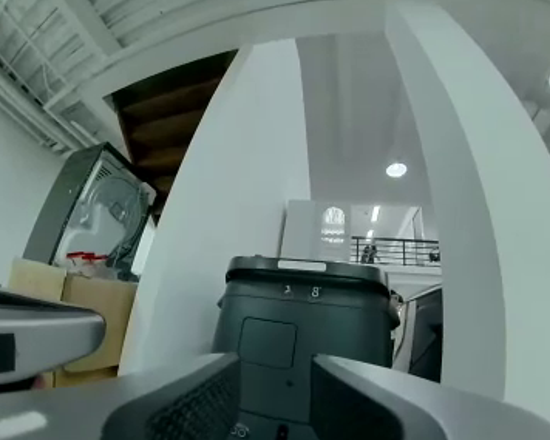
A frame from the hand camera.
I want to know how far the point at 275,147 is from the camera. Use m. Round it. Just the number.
1.7
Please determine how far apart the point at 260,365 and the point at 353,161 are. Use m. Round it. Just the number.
5.6
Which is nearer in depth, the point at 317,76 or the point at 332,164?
point at 317,76
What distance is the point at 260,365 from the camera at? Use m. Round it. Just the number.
0.5
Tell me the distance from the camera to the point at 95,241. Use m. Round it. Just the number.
1.2
